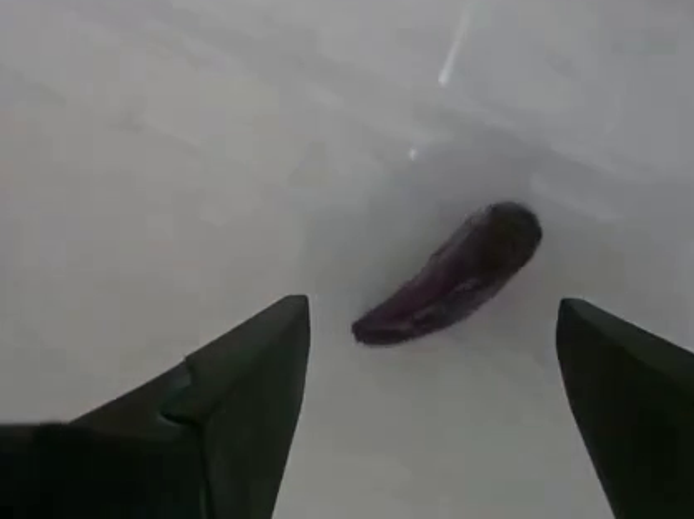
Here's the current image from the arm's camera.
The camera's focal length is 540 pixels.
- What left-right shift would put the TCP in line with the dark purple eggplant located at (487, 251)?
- 15 millimeters to the right
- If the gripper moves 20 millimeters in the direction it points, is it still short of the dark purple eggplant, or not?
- Yep
